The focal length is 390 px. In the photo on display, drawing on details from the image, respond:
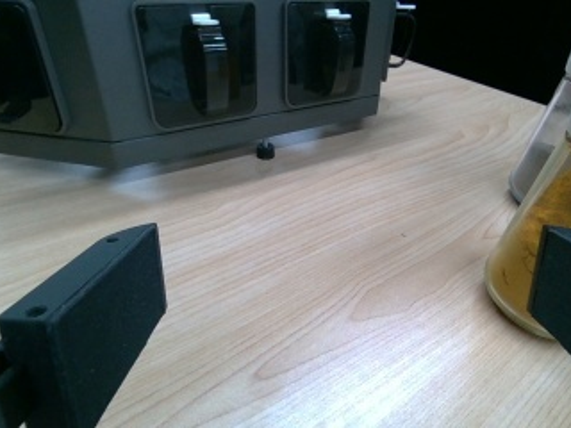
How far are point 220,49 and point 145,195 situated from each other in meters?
0.125

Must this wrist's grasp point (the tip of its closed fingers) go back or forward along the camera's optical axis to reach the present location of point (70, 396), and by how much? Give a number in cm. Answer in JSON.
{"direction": "back", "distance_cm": 4.8}

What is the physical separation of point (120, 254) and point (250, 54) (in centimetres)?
25.9

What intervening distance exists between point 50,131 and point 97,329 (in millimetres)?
271

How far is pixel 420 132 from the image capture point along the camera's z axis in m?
0.433

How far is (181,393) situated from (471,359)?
142 mm

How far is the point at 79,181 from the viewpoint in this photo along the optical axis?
32.5 centimetres

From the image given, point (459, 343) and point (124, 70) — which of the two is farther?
point (124, 70)

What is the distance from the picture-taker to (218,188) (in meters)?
0.321

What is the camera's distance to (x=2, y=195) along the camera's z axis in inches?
11.96

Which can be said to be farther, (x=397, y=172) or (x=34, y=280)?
(x=397, y=172)

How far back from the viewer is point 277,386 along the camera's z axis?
0.178 m

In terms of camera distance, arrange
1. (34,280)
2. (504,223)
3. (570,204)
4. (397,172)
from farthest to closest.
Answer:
(397,172)
(504,223)
(34,280)
(570,204)

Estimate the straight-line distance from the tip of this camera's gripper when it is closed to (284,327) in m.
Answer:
0.110

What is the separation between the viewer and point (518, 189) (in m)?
0.309

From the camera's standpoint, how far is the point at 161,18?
0.264 m

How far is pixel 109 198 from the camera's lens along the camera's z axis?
0.304m

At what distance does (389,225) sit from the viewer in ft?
0.932

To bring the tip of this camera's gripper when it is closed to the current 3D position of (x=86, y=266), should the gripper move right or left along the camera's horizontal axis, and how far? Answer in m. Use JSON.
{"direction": "left", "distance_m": 0.055}

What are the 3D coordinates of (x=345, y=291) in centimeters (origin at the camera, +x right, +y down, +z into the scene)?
(3.6, 4.6, 22.8)

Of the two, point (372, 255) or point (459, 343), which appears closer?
point (459, 343)

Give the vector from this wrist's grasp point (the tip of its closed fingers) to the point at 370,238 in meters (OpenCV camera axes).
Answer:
(0.043, 0.010, 0.160)

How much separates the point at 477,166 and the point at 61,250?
356 millimetres

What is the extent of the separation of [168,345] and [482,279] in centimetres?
18.9

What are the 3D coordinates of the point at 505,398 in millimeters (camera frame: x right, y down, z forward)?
(103, 86, 173)

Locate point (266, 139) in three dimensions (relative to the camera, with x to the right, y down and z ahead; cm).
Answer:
(-1.7, -7.0, 36.9)

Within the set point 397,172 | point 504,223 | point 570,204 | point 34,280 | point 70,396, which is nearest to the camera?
point 70,396
